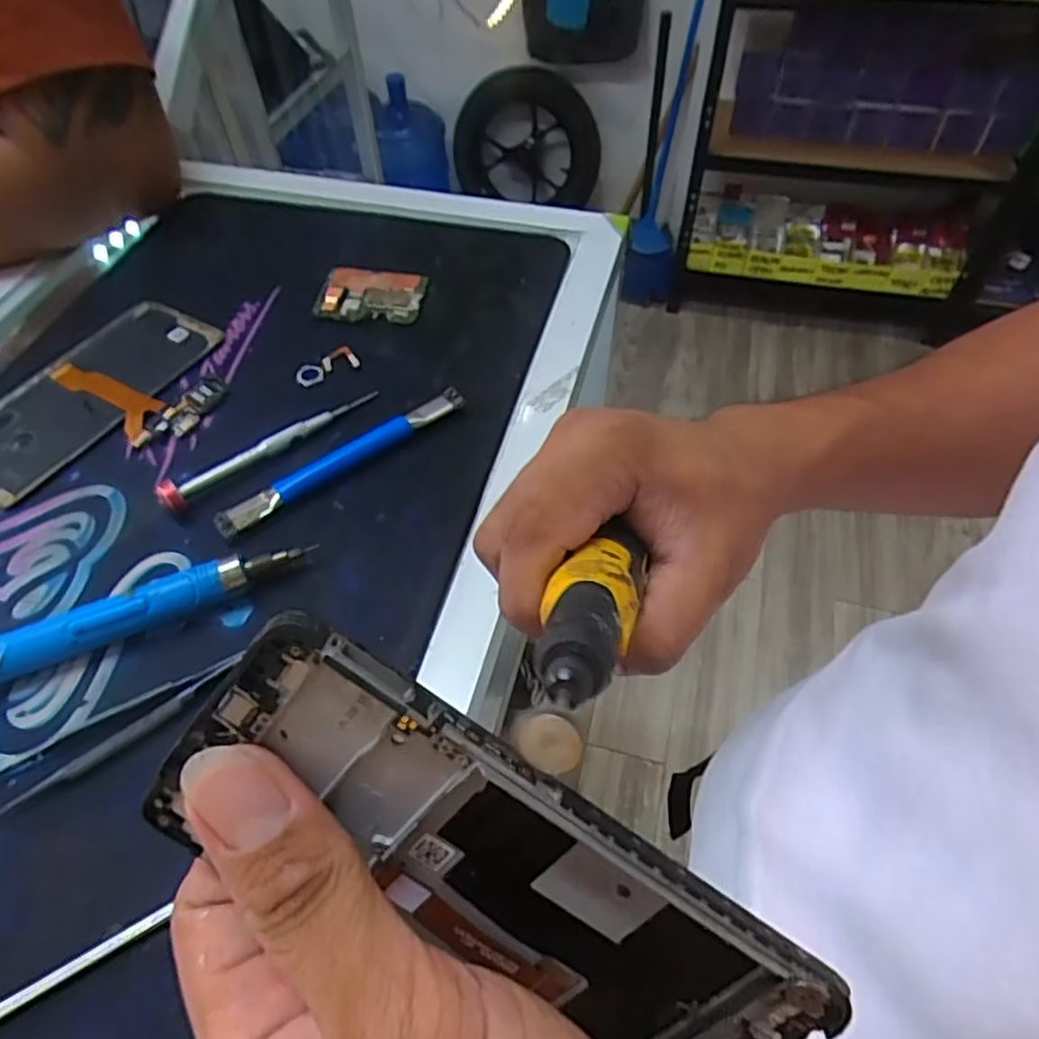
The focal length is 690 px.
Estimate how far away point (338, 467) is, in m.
0.349
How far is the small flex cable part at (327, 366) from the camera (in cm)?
40.2
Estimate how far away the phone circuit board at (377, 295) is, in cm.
44.0
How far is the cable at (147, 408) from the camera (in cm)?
39.7
